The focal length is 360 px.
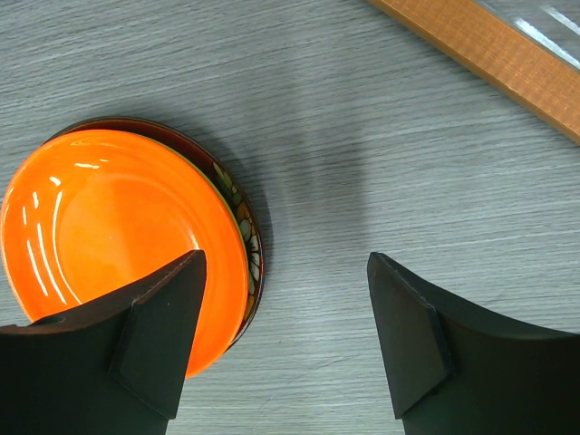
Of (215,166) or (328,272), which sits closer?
(215,166)

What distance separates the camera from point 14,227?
202 millimetres

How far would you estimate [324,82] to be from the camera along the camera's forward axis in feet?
0.603

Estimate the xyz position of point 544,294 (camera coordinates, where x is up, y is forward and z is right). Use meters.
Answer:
(-0.043, 0.195, 0.140)

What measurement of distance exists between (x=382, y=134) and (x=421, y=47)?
0.045 m

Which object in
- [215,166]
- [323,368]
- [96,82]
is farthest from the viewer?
[323,368]

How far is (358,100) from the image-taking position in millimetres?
183

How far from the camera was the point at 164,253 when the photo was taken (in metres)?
0.206

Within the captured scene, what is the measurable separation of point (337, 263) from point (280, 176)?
6.0cm

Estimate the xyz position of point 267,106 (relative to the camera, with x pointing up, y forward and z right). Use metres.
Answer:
(0.060, 0.191, -0.013)

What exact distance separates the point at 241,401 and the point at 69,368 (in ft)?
0.693

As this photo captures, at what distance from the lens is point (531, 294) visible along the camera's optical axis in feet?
0.642

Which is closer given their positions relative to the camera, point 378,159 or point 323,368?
point 378,159

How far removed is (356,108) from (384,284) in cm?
10.0

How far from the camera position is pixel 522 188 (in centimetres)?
18.2

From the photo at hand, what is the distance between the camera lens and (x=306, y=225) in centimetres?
20.5

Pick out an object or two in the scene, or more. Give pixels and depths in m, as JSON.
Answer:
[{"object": "dark red patterned plate", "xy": [252, 246], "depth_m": 0.190}, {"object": "wooden slat", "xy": [488, 44], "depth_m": 0.148}, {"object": "orange plate", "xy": [99, 217], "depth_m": 0.205}]

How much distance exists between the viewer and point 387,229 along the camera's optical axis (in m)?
0.199
